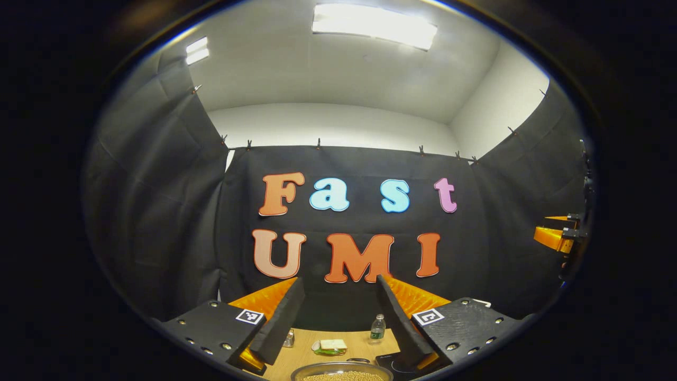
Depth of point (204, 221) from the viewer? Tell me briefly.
Point (204, 221) appears at a camera distance of 664 mm.

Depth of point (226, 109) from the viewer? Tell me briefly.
Point (226, 109) appears at a camera distance of 2024 mm.

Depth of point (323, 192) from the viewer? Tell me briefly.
Point (323, 192) appears at a camera distance of 867 mm.

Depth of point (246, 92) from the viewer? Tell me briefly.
Point (246, 92) appears at a camera distance of 1847 mm.

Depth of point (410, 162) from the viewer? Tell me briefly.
Point (410, 162) appears at a camera distance of 994 mm.

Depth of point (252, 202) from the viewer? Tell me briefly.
Point (252, 202) appears at a camera distance of 837 mm.

